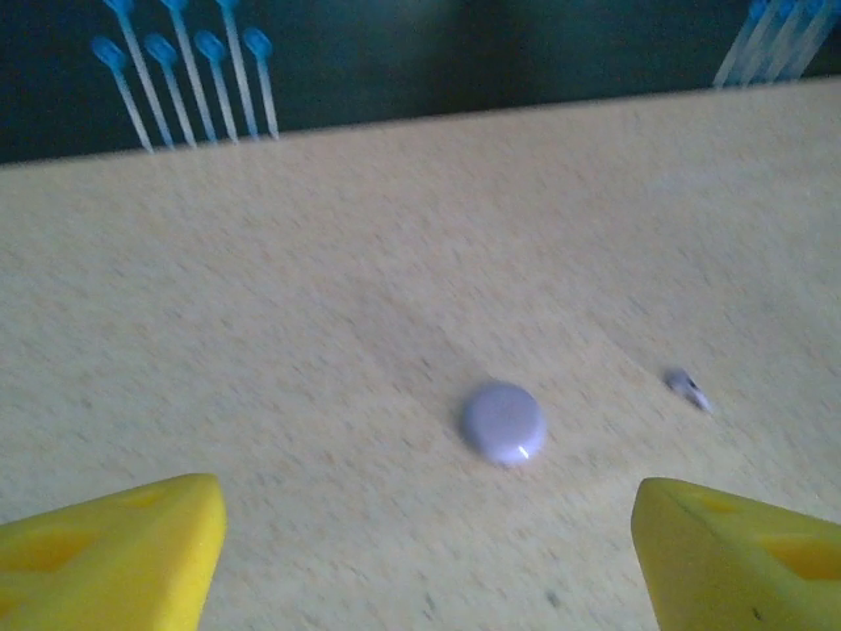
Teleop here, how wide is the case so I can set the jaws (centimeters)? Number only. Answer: 5.1
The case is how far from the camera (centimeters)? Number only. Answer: 30.2
